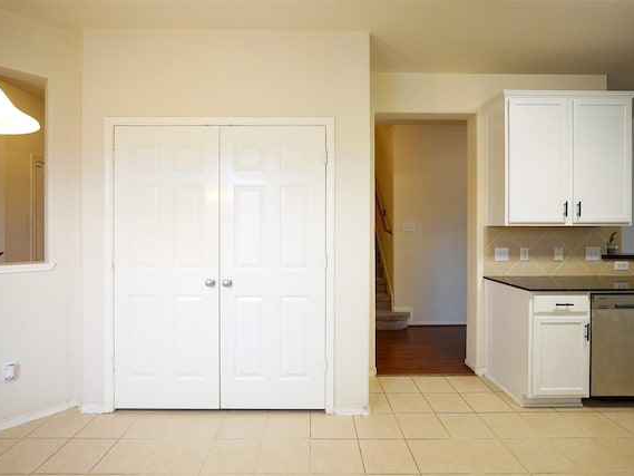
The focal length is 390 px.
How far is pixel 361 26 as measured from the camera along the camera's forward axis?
9.01 feet

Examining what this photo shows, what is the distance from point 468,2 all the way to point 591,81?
1839mm

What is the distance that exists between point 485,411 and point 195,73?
128 inches

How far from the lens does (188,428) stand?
266 centimetres

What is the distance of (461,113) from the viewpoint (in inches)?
140

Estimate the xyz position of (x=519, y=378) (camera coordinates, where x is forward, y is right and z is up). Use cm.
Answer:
(296, 156, -108)

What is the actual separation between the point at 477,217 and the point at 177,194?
2.60 metres

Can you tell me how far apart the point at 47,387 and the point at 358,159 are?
2746 mm

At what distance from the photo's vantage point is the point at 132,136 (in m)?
2.89

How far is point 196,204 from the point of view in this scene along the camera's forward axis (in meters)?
2.88

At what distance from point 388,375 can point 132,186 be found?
2679mm

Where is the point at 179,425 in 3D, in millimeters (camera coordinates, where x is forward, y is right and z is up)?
(2704, -926, -1271)

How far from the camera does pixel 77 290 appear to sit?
9.67 ft

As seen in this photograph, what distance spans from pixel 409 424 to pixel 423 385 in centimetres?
75

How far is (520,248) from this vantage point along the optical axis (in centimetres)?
357

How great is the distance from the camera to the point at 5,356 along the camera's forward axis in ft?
8.94

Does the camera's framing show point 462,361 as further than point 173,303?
Yes

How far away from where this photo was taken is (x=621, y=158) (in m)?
3.08

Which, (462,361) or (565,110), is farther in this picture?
(462,361)

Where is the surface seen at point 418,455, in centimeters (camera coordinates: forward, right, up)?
(227, 60, -127)

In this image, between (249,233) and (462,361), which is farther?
(462,361)
